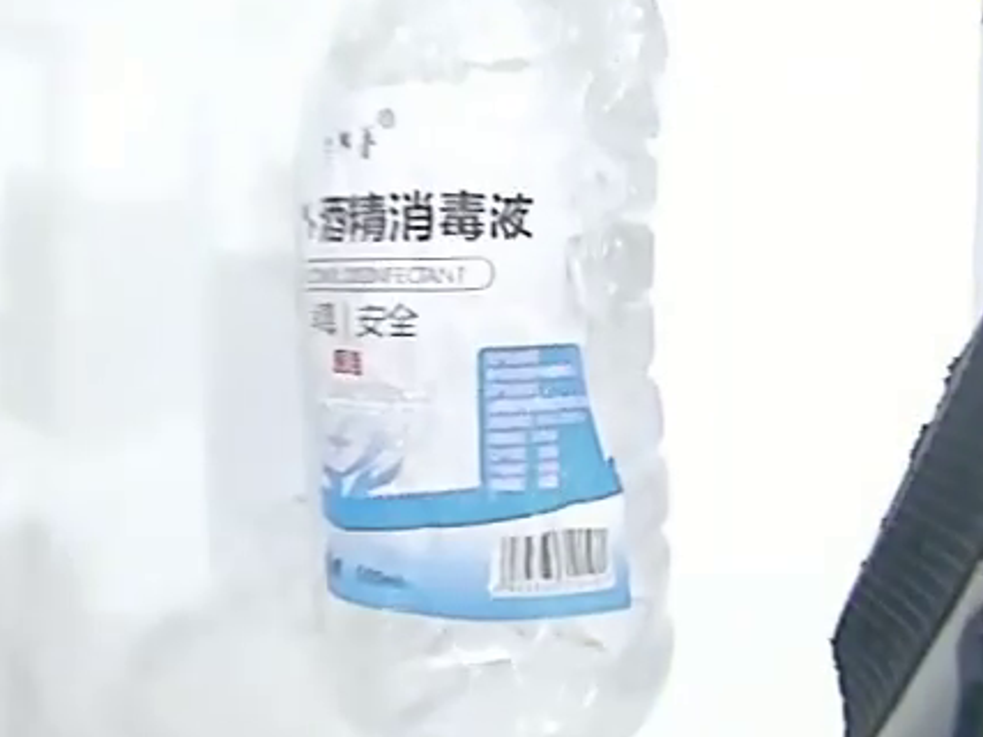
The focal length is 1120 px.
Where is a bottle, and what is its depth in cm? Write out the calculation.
Location: (477, 254)
Edges: (304, 286), (650, 282)
Span in pixels = sqrt((650 - 304)^2 + (286 - 282)^2) = 346 px
Real span ≈ 6.1 cm
Distance = focal length * real span / span in pixels = 1120 * 6.1 / 346 = 19.7 cm
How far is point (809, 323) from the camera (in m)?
0.26
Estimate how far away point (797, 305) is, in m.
0.26
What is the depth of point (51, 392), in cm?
23.2
